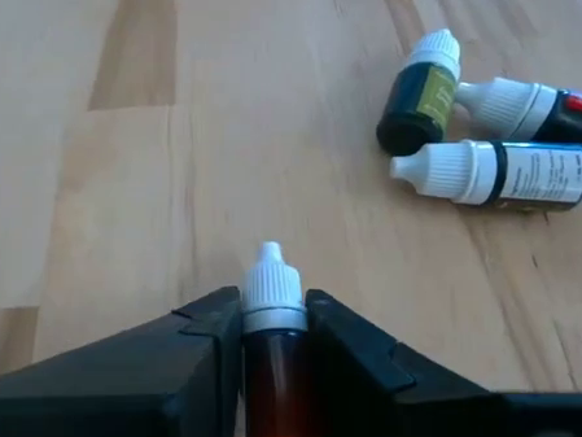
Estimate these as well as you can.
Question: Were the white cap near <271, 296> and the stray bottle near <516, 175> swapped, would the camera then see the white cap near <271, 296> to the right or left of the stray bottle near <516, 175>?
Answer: right

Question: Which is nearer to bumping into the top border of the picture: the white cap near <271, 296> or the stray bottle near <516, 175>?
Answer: the stray bottle

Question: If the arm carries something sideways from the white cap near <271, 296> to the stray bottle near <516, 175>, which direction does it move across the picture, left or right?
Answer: right

